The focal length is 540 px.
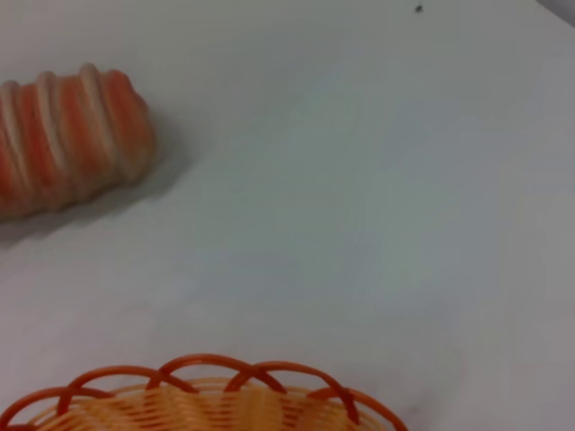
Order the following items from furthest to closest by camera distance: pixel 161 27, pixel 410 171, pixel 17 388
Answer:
1. pixel 161 27
2. pixel 410 171
3. pixel 17 388

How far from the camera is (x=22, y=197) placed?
24.8cm

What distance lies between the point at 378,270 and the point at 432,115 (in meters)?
0.094

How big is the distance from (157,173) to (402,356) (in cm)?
14.8

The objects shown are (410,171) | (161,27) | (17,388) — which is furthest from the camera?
(161,27)

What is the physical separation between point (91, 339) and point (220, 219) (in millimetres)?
79

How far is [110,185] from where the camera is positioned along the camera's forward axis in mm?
272

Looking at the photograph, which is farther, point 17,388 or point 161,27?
point 161,27

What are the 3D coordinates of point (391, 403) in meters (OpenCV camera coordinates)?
(0.040, 0.077, 0.225)

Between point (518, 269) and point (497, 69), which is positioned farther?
point (497, 69)

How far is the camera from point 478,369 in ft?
0.755

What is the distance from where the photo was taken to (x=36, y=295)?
0.250 metres

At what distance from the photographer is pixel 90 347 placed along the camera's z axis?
9.40 inches

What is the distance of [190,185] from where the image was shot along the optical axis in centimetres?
27.4

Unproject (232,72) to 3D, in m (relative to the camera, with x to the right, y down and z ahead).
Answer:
(-0.034, -0.081, 0.306)

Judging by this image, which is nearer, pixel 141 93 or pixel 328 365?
pixel 328 365

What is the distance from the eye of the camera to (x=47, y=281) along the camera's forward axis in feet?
0.830

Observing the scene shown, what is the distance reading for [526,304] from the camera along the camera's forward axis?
9.52 inches

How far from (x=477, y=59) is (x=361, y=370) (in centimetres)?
18.4

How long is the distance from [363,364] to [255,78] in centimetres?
16.5

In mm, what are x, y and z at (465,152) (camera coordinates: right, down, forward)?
(88, -33, 278)

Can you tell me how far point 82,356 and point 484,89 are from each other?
24.0 cm

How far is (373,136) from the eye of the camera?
28.4cm
